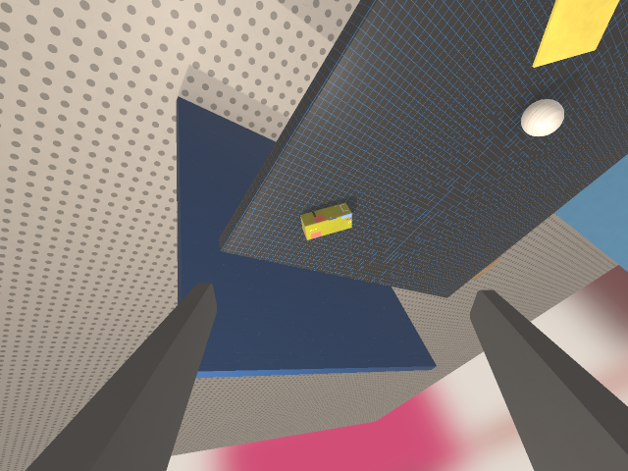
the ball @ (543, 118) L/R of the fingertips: Right.
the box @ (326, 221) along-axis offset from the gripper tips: 11.7 in.
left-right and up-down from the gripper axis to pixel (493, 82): Right by 8.0 in and up by 1.8 in.
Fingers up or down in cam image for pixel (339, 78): Up.
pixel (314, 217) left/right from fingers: Left by 0.7 in.
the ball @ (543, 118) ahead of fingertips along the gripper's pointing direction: 13.5 in.
